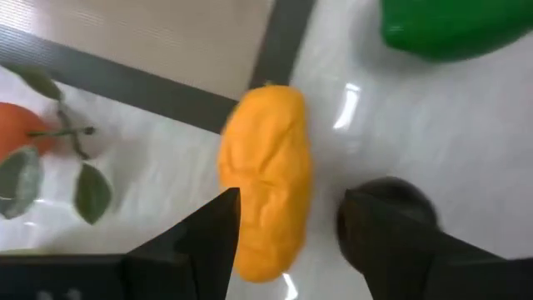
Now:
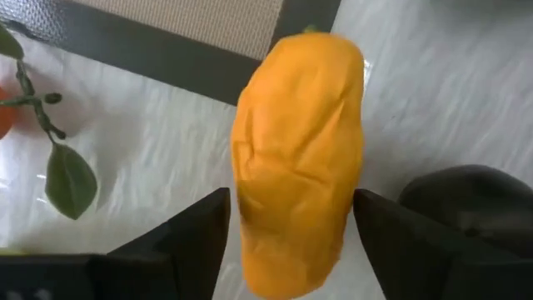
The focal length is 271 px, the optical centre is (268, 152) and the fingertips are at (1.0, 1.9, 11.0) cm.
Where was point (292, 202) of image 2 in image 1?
[261, 203]
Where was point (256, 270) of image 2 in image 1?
[241, 257]
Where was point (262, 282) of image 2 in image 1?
[246, 267]
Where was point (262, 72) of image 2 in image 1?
[238, 116]
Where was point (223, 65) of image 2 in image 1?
[211, 104]
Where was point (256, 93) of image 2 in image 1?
[233, 130]
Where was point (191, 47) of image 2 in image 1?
[187, 91]
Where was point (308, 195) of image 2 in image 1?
[272, 198]
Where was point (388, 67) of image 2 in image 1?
[334, 104]
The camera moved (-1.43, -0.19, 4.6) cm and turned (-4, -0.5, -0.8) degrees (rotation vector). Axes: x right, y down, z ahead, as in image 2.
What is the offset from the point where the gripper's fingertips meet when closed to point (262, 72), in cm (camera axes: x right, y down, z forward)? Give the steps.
Same point in image 1: (238, 116)
Lens distortion: small
With the camera's turn undone = (238, 116) rotated by (4, 0.5, 0.8) degrees = (241, 96)
Shift in y = 96 - 72 = 24 px
Pixels from centre = 96 - 152 = -56 px
Depth = (focal length * move down - pixels from centre * move ahead) / shift = (271 * (-0.19) - (-56) * 4.6) / 24 = (-51.49 - (-257.6)) / 24 = 206.11 / 24 = 8.6 cm
Right of the camera = (x - centre x) * depth / focal length = (262 - 268) * 8.6 / 271 = -0.2 cm
Down from the camera = (y - centre y) * depth / focal length = (72 - 152) * 8.6 / 271 = -2.5 cm
Offset = (right, down, depth) - fingertips = (-0.2, -2.5, 8.6) - (1.0, 1.9, 11.0) = (-1.2, -4.4, -2.4) cm
Between the fingers? no
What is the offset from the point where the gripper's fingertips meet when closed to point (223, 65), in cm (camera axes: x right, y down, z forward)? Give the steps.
Same point in image 1: (211, 104)
Lens distortion: small
With the camera's turn undone = (211, 104) rotated by (4, 0.5, 0.8) degrees = (213, 84)
Shift in y = 84 - 65 = 19 px
Pixels from centre = 84 - 152 = -68 px
Depth = (focal length * move down - pixels from centre * move ahead) / shift = (271 * (-0.19) - (-68) * 4.6) / 19 = (-51.49 - (-312.8)) / 19 = 261.31 / 19 = 13.8 cm
Right of the camera = (x - centre x) * depth / focal length = (223 - 268) * 13.8 / 271 = -2.3 cm
Down from the camera = (y - centre y) * depth / focal length = (65 - 152) * 13.8 / 271 = -4.4 cm
Offset = (right, down, depth) - fingertips = (-2.3, -4.4, 13.8) - (1.0, 1.9, 11.0) = (-3.3, -6.3, 2.8) cm
Between the fingers? no
